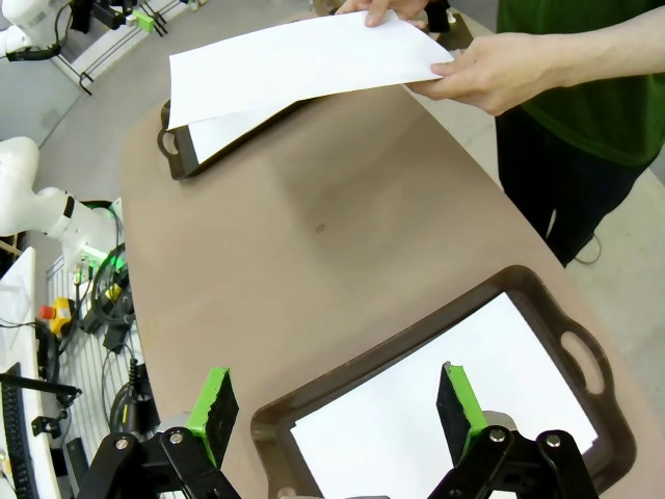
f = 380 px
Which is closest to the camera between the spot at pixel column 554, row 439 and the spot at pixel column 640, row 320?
The spot at pixel column 554, row 439
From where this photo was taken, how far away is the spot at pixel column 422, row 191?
About 504 millimeters
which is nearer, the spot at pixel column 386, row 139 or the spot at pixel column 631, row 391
The spot at pixel column 631, row 391
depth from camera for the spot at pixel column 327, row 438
About 413 millimeters
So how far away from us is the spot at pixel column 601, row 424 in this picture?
About 313 millimeters
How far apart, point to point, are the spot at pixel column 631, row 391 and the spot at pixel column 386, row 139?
About 491 millimeters
